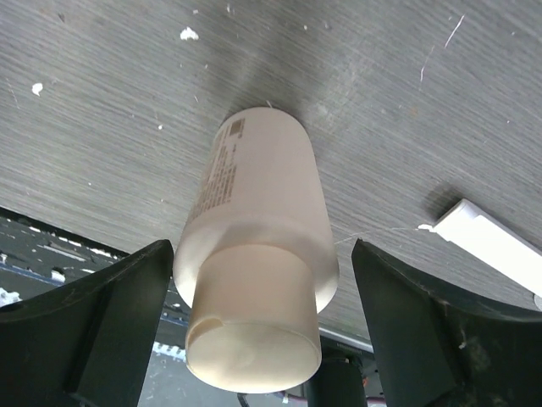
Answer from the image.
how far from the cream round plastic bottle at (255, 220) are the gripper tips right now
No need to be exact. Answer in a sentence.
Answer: The cream round plastic bottle at (255, 220) lies roughly 3 centimetres from the fingertips.
